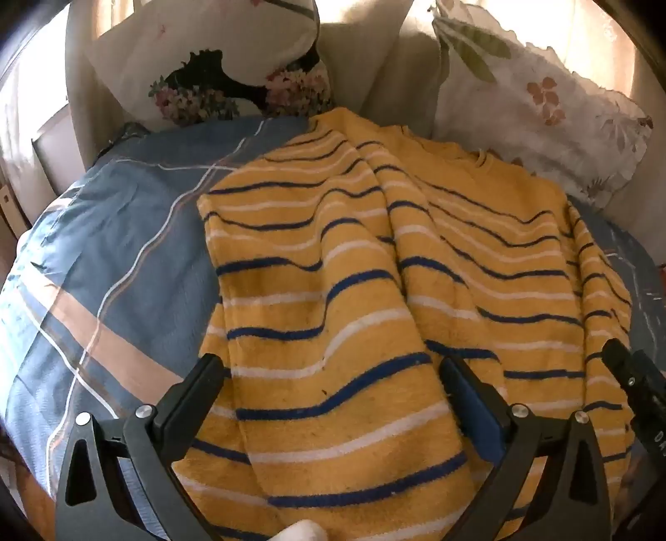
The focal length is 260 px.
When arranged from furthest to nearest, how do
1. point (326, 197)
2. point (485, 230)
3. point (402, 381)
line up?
point (485, 230)
point (326, 197)
point (402, 381)

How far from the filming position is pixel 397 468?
64mm

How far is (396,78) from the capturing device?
0.930 feet

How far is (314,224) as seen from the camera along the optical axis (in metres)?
0.161

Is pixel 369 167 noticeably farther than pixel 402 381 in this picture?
Yes

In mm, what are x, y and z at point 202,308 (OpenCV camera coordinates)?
(-76, 16, 137)

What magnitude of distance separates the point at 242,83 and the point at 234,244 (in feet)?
0.853

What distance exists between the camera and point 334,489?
6.8 cm

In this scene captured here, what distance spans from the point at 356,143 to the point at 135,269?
215 millimetres

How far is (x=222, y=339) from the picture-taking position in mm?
122

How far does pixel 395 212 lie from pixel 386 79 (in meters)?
0.299

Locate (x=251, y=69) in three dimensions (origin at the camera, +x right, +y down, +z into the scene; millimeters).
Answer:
(-98, -257, 223)

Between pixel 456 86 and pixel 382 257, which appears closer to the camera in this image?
pixel 382 257

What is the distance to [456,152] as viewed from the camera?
26.9 cm

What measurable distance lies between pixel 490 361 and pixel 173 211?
0.251 m

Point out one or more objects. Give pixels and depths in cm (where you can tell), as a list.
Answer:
- bed (104, 250)
- yellow striped sweater (375, 291): 10.1 cm

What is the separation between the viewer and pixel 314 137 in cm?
23.8

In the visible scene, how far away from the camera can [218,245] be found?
13.0cm
